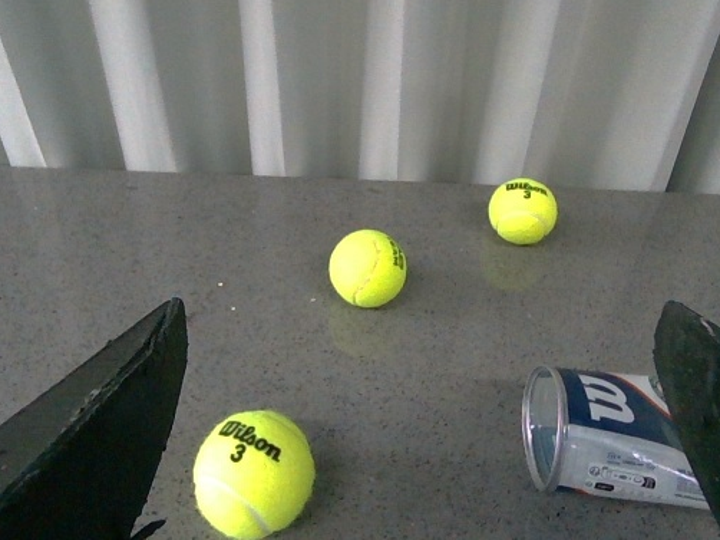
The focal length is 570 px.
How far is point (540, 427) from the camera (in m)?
0.399
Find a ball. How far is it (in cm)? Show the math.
Pixel: (254, 471)
Endpoints: (194, 475), (314, 475)
Apparent span = 314 - 194 = 120 px
True span ~ 6.7 cm
Depth = focal length * true span / apparent span = 570 * 6.7 / 120 = 31.8 cm
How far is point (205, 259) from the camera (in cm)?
55.6
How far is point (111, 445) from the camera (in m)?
0.075
